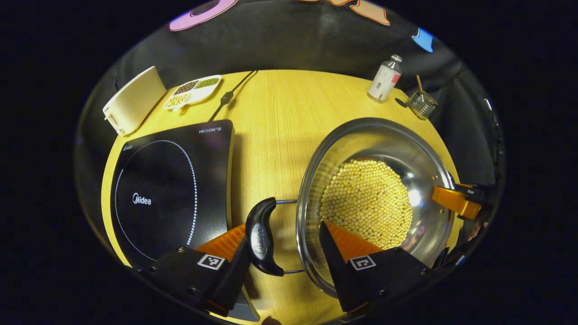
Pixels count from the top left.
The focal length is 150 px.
the tabletop @ [275, 118] vs the induction cooktop @ [171, 189] nearer camera = the induction cooktop
the spot at pixel [257, 166] camera depth = 195 mm
spatial distance the spot at pixel [265, 229] to the spot at pixel [257, 166] = 111 mm
